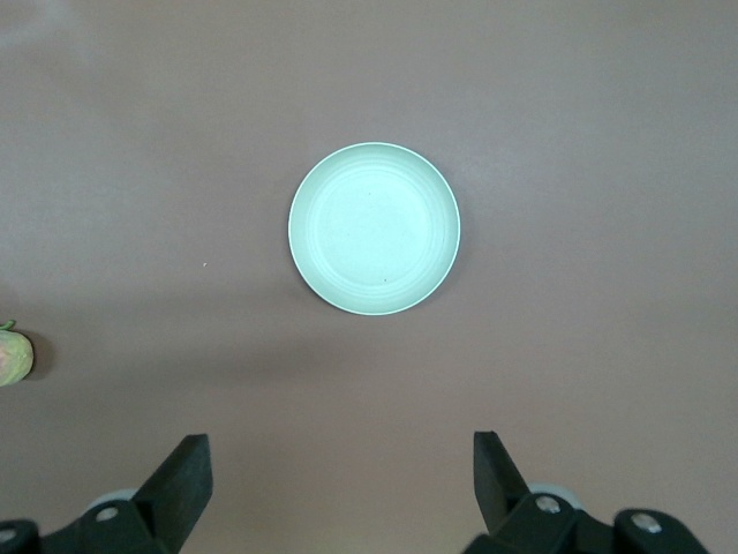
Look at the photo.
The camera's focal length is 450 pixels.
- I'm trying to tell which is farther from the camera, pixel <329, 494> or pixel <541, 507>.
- pixel <329, 494>
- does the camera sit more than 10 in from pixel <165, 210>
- yep
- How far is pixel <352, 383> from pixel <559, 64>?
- approximately 20.3 in
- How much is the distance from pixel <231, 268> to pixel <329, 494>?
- approximately 14.1 in
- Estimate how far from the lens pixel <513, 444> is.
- approximately 25.4 in
